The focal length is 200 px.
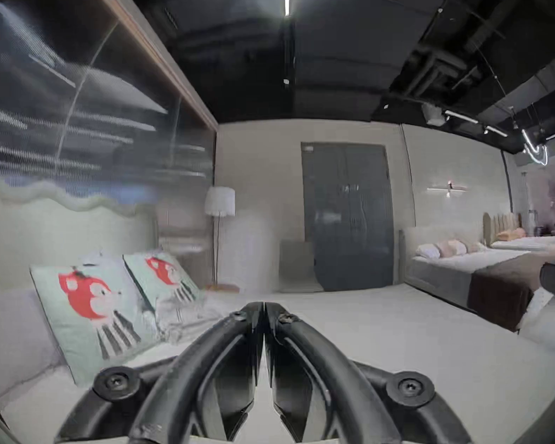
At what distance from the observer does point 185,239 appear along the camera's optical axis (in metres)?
2.092

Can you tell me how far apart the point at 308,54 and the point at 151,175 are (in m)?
2.016

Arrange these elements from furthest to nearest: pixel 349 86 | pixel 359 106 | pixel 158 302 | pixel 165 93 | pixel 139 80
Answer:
pixel 359 106
pixel 349 86
pixel 165 93
pixel 139 80
pixel 158 302

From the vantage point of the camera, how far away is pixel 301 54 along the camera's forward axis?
1.643m

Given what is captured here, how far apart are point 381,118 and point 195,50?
323.7cm

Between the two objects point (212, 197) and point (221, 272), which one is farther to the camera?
point (221, 272)

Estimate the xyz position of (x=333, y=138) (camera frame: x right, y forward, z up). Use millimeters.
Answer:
(910, 2987, 1338)

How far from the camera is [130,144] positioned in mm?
1171

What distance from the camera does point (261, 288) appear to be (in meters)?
2.886

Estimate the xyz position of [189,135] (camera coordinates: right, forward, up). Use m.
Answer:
(-1.081, 2.178, 1.077)

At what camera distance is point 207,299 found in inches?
46.52

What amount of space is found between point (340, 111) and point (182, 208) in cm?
274.4

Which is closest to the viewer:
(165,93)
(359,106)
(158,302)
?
(158,302)

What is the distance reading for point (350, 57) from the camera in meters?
1.622

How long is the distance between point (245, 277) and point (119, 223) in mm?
2111

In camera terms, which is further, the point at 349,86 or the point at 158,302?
the point at 349,86

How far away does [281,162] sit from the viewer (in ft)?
9.865

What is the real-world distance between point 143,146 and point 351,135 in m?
2.964

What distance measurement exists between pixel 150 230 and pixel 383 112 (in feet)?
12.862

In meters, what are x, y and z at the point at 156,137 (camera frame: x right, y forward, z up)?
(-1.104, 1.508, 0.777)

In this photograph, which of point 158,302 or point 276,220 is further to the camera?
point 276,220

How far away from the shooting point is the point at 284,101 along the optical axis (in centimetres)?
304.9

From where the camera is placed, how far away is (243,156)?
304.2cm
